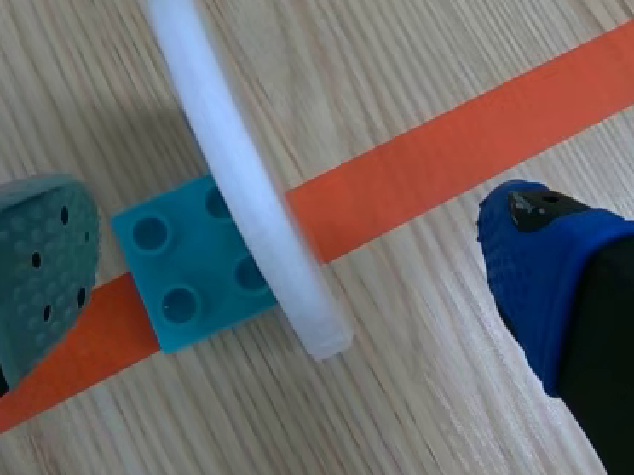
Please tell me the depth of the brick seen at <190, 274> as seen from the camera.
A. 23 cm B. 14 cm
B
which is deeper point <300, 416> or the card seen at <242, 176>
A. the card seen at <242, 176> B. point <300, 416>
B
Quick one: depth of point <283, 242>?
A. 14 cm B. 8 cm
B
